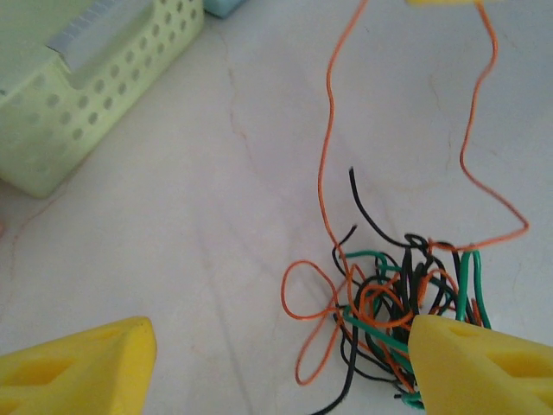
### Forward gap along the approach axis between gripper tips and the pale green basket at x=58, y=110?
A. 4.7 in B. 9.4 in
A

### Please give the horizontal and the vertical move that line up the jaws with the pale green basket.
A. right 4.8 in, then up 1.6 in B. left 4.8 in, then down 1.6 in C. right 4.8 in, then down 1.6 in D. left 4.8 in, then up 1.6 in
D

